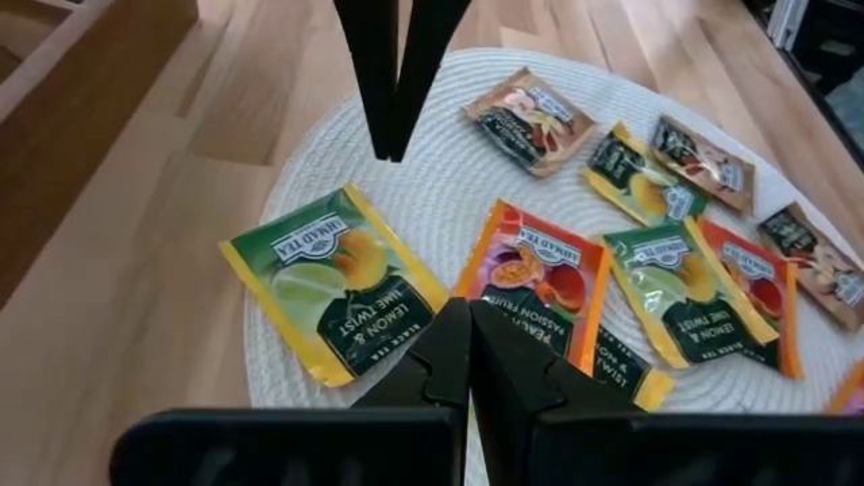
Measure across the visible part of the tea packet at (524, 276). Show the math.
Real span ≈ 6.6 cm
Edge pixels: (473, 252), (600, 313)
Span in pixels = √((600 − 473)² + (313 − 252)²) = 141 px
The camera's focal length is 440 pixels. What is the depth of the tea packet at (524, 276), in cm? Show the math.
Depth = focal length × real span ÷ span in pixels = 440 × 6.6 ÷ 141 = 20.6 cm
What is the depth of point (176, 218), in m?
0.180
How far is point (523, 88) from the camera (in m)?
0.282
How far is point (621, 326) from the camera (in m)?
0.209
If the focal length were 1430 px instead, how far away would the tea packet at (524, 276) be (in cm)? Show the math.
Depth = focal length × real span ÷ span in pixels = 1430 × 6.6 ÷ 141 = 66.9 cm
